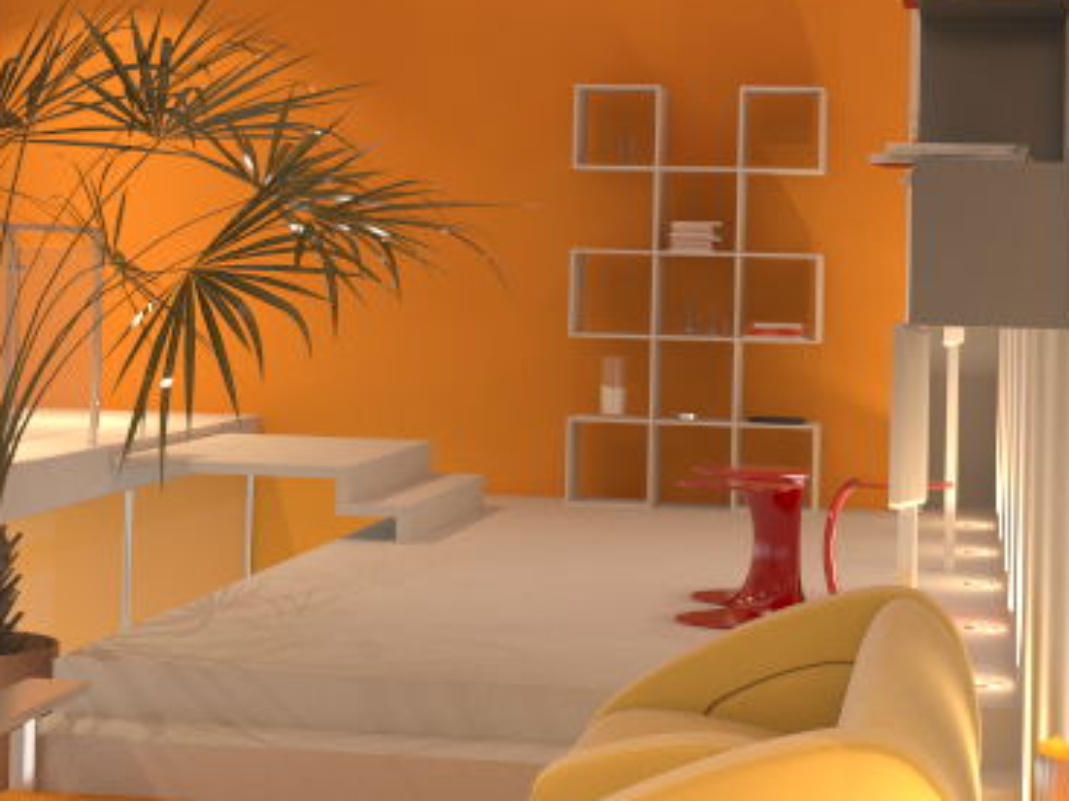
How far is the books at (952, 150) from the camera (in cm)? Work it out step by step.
Opposite edges: (875, 156), (1029, 155)
Actual size ≈ 25.9 cm
Size in pixels = √((1029 - 875)² + (156 - 155)²) = 154 px
Focal length ≈ 2580 px
Distance = focal length × actual size / size in pixels = 2580 × 25.9 / 154 = 433.9 cm
